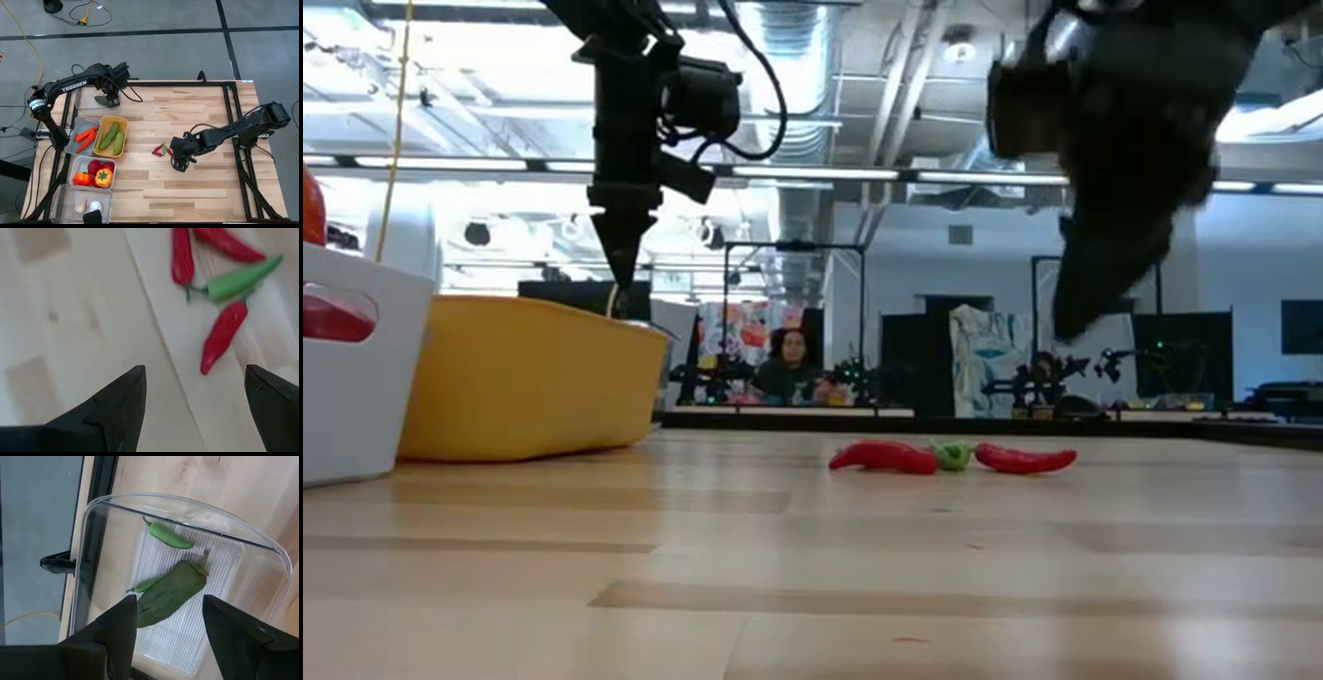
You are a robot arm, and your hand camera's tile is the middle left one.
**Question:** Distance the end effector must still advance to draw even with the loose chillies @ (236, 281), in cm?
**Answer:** approx. 7.5 centimeters

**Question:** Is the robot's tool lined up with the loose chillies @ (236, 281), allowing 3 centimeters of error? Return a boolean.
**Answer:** false

